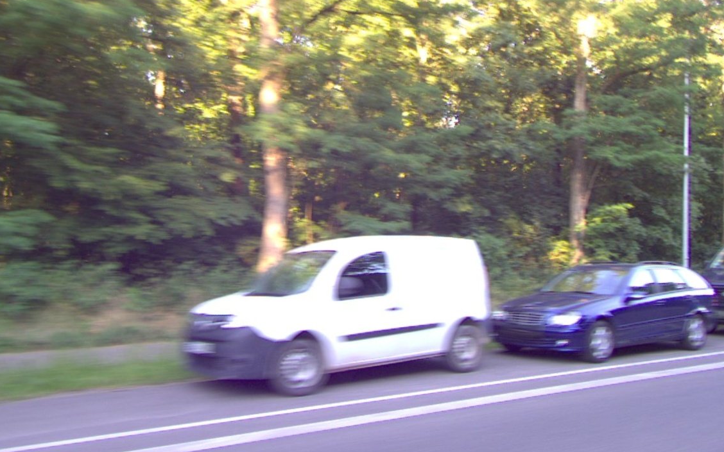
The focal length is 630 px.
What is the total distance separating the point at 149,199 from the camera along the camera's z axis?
1358 cm

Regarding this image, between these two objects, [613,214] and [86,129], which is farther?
[613,214]

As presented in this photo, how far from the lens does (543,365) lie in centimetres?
907

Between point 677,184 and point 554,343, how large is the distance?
18196 mm

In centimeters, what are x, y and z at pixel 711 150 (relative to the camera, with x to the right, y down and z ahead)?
(1396, -290, 2734)

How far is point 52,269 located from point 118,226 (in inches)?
61.8

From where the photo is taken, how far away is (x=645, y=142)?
23043 mm

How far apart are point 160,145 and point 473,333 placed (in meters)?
10.3

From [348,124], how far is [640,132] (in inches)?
416

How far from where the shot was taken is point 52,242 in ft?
42.3

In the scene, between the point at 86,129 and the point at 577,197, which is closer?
the point at 86,129

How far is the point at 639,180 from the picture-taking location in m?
25.5

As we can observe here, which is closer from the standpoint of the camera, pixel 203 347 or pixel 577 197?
pixel 203 347

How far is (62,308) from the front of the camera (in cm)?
1133

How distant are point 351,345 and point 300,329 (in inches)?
25.8

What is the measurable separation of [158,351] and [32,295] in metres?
4.26

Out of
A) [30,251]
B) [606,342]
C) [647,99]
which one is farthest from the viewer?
[647,99]

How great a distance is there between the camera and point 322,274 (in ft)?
24.2

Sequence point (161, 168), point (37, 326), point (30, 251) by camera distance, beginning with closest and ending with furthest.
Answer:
1. point (37, 326)
2. point (30, 251)
3. point (161, 168)

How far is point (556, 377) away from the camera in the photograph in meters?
8.29

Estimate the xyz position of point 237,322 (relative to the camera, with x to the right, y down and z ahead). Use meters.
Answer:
(-1.40, 1.03, 6.90)

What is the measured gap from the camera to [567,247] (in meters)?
22.8

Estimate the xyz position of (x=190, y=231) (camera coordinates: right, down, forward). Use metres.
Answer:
(-4.31, 0.11, 15.49)
